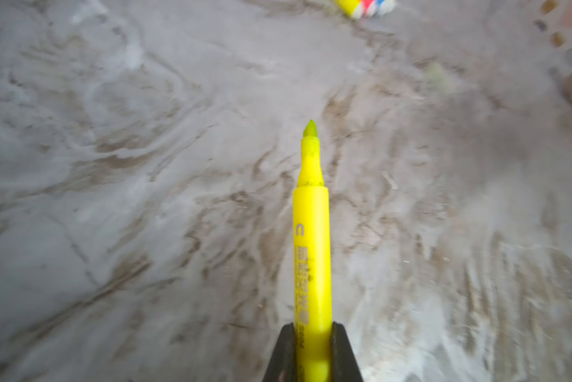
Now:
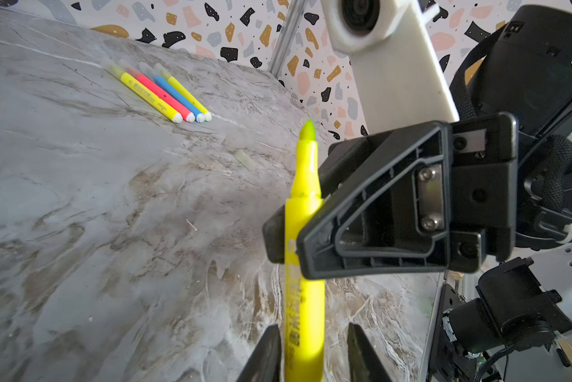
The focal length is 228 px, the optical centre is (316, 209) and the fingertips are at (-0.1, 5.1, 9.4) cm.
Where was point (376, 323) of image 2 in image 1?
out of view
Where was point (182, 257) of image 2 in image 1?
[387, 226]
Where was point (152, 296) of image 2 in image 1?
[365, 275]
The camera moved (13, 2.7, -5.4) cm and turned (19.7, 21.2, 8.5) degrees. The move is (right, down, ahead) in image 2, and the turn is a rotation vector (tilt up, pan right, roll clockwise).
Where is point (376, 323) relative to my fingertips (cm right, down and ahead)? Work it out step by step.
Same point in image 1: out of view, so can't triangulate
Depth ≈ 31.0 cm
Right of the camera ≈ 8.1 cm
Down from the camera ≈ 14.3 cm
Offset = (right, down, depth) − fingertips = (8.1, 14.3, 31.0) − (-0.1, 5.1, 9.4) = (8.2, 9.2, 21.6) cm
Between the fingers? no
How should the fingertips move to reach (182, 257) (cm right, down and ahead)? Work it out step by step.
Same point in image 1: (387, 226)
Lens distortion: small
Without the rotation = (387, 226) rotated by (-19.7, -21.2, -8.5) degrees = (310, 303)
Shift in x = 310 − 182 = 128 px
Pixels from centre = 310 − 316 = -6 px
Depth = (focal length × move right − pixels from centre × move ahead) ÷ shift = (228 × 13 − (-6) × (-5.4)) ÷ 128 = (2964 − 32.4) ÷ 128 = 2931.6 ÷ 128 = 22.9 cm
Right of the camera ≈ -13.5 cm
Down from the camera ≈ 4.4 cm
Offset = (right, down, depth) − fingertips = (-13.5, 4.4, 22.9) − (-0.1, 5.1, 9.4) = (-13.4, -0.7, 13.5) cm
Between the fingers? no
